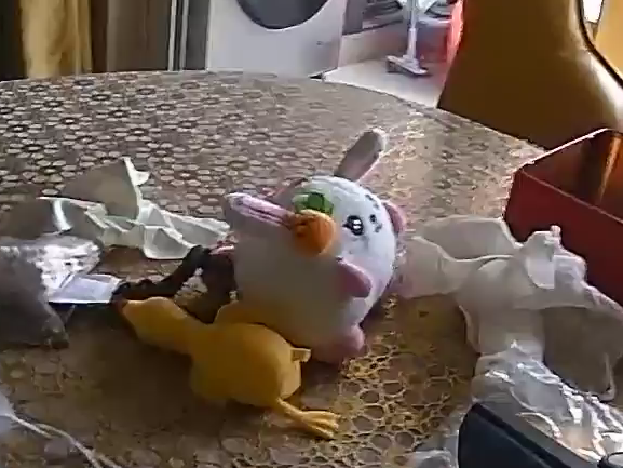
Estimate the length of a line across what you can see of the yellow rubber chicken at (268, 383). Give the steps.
Real span ≈ 12.4 cm
Opposite edges: (144, 300), (338, 430)
Span in the image = sqrt((338 - 144)^2 + (430 - 300)^2) = 234 px
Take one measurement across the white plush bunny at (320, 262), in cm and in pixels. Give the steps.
Real span ≈ 9.8 cm
Opposite edges: (310, 177), (332, 362)
Span in the image = sqrt((332 - 310)^2 + (362 - 177)^2) = 186 px
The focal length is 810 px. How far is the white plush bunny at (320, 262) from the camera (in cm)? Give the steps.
Distance = focal length * real span / span in the image = 810 * 9.8 / 186 = 42.7 cm
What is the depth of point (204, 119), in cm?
72.7
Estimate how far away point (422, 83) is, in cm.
249.4
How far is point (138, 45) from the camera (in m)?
1.871
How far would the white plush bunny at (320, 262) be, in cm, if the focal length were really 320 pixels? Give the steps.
Distance = focal length * real span / span in the image = 320 * 9.8 / 186 = 16.9 cm
